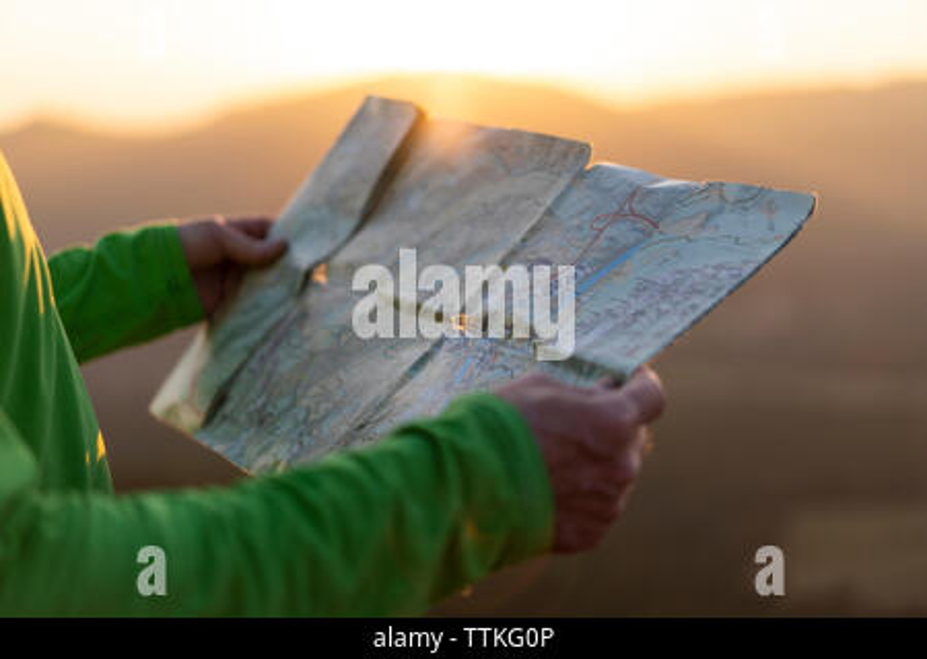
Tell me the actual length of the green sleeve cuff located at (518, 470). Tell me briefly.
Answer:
Around 0.097 metres, longest side.
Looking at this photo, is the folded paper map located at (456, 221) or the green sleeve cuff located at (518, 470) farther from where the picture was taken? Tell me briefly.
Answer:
The folded paper map is farther.
